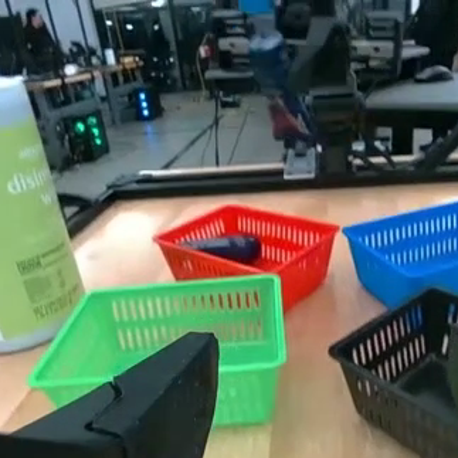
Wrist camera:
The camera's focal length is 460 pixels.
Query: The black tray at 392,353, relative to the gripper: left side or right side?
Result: right
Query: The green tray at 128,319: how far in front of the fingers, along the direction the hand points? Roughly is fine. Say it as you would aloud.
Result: two hundred forty-one millimetres
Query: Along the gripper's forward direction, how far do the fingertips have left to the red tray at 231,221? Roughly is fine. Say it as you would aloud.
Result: four hundred twenty-six millimetres
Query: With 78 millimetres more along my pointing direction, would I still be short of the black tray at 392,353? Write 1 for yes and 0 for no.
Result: 1
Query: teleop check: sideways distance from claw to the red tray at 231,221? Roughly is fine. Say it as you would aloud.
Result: seventy-seven millimetres to the left
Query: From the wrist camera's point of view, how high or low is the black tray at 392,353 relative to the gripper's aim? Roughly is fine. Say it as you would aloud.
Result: one hundred twenty millimetres down
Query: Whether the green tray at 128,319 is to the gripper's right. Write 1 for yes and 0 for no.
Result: 0
